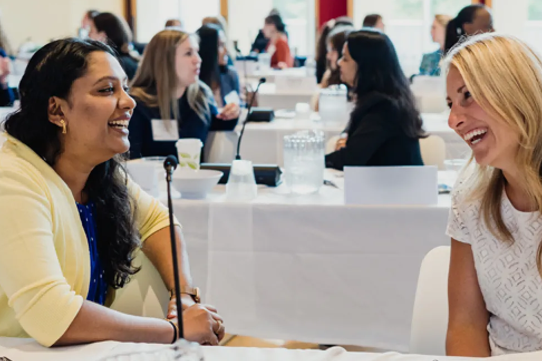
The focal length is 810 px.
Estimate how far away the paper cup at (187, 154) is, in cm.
280.5
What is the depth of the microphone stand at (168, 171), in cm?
104.6
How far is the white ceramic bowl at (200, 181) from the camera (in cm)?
274.4
